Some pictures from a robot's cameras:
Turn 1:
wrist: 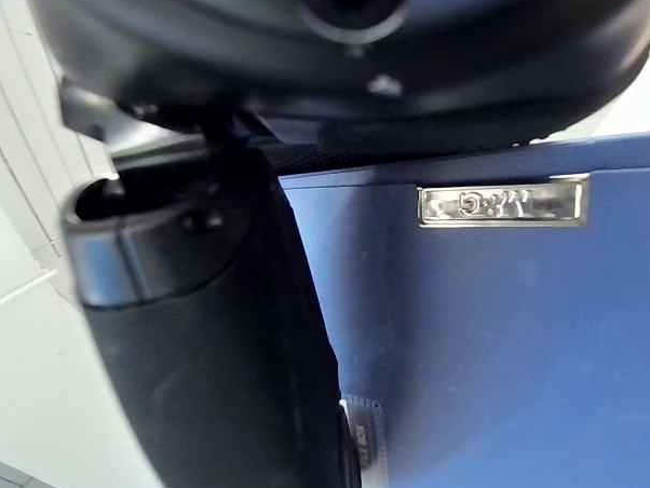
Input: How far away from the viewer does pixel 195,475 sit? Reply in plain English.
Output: Approximately 61 millimetres.
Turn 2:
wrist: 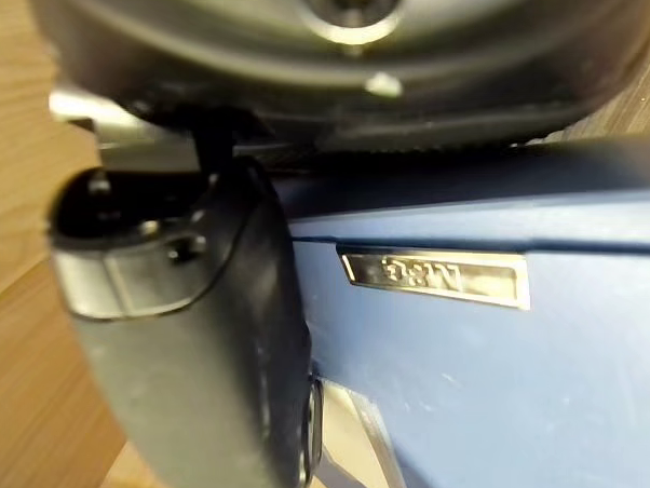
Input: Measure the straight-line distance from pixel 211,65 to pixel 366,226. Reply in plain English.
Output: ~40 millimetres
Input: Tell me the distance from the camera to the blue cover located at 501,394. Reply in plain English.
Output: 75 millimetres, roughly.
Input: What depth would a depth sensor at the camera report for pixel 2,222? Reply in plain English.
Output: It's roughly 322 millimetres from the lens.
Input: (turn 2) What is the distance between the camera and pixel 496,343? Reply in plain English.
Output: Pixel 496,343 sits about 69 millimetres away.
